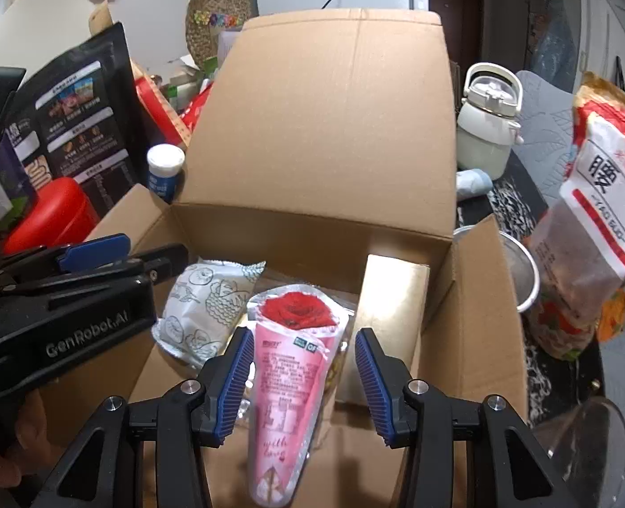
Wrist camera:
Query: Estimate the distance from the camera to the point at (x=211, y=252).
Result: Approximately 9.8 inches
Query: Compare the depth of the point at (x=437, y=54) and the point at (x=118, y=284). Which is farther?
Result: The point at (x=437, y=54)
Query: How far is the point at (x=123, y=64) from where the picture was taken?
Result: Approximately 6.4 inches
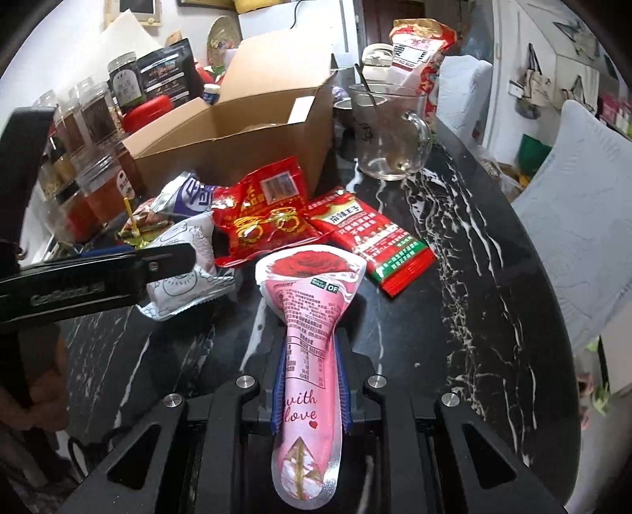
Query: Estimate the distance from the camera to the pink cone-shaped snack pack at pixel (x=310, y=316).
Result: Approximately 4.7 inches
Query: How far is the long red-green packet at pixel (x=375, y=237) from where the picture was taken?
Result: Approximately 7.6 inches
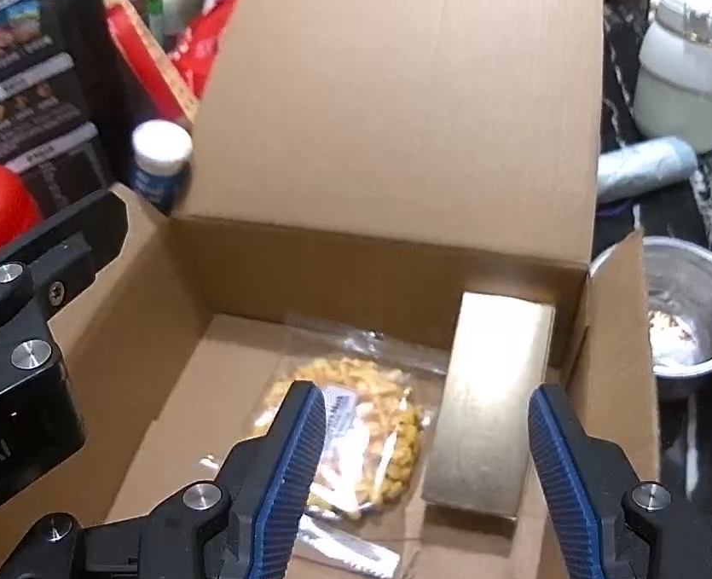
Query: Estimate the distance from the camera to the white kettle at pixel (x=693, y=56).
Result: Approximately 13.2 inches
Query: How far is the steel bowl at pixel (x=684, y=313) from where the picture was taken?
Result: Approximately 11.0 inches
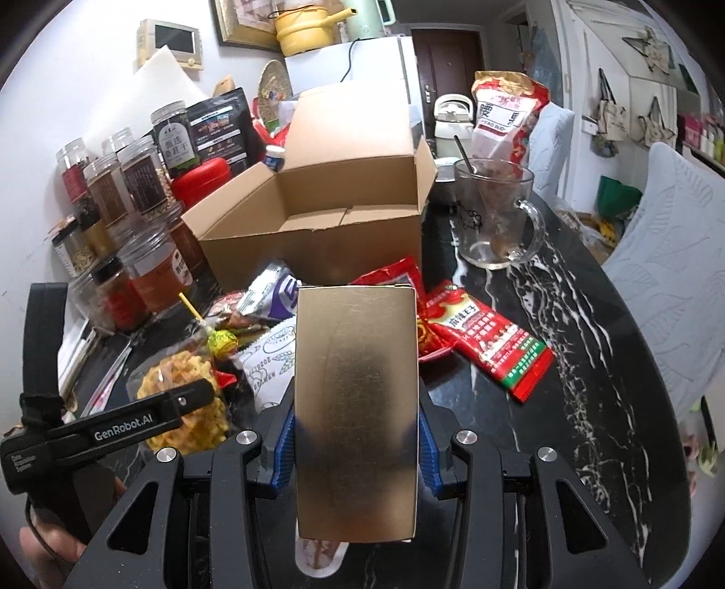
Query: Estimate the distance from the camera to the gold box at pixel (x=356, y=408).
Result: Approximately 3.7 inches
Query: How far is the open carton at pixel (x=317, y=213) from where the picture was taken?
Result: Approximately 18.0 inches
